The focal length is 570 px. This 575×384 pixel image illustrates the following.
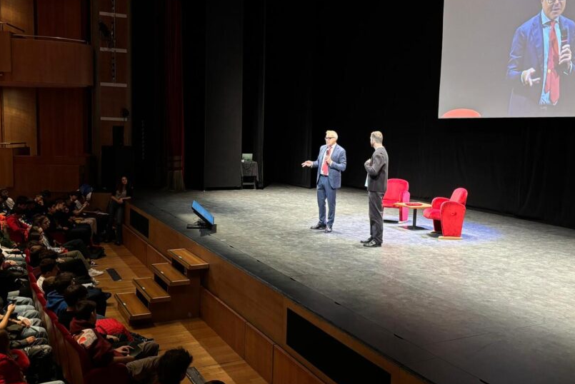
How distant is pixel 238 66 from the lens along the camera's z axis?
10846 mm

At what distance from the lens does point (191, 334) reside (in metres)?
5.22

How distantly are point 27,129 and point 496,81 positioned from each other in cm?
1071

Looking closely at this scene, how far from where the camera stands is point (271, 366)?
4.19 m

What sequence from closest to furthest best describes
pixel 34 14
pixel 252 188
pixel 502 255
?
pixel 502 255 → pixel 252 188 → pixel 34 14

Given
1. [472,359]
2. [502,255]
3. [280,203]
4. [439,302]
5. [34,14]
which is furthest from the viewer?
[34,14]

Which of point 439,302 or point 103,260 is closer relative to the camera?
point 439,302

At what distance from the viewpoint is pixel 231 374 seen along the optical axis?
4.36 m

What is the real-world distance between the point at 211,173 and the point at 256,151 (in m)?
1.08

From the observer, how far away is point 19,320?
161 inches

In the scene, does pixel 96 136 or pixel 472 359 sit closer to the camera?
pixel 472 359

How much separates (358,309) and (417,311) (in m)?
0.41

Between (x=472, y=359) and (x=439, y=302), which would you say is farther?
(x=439, y=302)

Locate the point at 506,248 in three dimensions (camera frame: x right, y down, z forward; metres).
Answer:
(2.38, 0.62, 6.14)

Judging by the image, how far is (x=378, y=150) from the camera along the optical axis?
6.05 metres

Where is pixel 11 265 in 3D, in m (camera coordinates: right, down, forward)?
(-2.58, 0.68, 5.33)

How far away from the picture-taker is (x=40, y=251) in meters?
5.16

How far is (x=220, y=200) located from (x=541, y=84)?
511 cm

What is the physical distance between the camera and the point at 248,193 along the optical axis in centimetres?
1057

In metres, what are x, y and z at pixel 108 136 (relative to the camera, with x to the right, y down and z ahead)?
(-3.87, -1.19, 12.33)

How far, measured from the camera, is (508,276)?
4.91m

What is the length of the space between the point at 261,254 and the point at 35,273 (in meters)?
2.03

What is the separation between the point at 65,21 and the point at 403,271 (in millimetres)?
11483
